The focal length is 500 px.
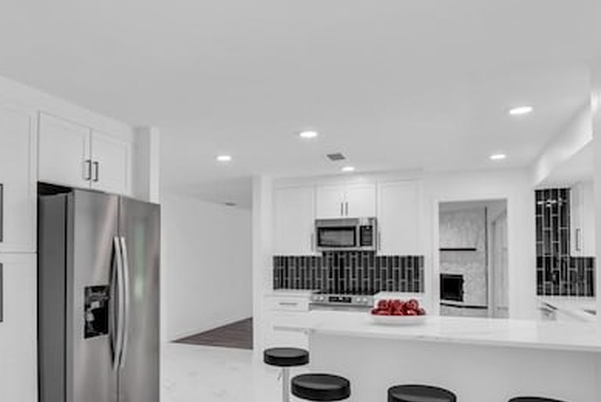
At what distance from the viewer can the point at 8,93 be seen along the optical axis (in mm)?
2781

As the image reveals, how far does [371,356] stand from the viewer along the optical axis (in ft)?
10.9

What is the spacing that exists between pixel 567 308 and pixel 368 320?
254cm

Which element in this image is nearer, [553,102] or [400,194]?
[553,102]

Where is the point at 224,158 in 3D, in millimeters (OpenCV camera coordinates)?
(-806, -438, 5205)

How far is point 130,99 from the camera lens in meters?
3.22

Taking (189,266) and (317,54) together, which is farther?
(189,266)

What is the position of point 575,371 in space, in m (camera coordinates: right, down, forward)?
(1.53, 0.97, 2.99)

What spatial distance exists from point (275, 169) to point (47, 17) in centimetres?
395

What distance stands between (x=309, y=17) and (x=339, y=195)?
14.1ft

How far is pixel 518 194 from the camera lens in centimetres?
622

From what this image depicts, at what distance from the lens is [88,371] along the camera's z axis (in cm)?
283

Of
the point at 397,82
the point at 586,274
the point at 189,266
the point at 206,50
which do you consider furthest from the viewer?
the point at 189,266

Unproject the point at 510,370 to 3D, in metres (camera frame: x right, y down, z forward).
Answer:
(1.22, 1.01, 3.08)

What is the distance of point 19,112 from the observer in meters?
2.85

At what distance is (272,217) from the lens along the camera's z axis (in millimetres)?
6728

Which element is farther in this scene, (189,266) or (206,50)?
(189,266)

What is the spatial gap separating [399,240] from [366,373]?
3.05m

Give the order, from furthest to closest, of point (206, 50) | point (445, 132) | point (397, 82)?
point (445, 132) → point (397, 82) → point (206, 50)

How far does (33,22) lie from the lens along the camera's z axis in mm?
2151

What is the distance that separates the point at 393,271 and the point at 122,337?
4270 millimetres

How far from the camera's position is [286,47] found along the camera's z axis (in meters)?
2.58

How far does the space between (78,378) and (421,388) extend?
6.59 ft
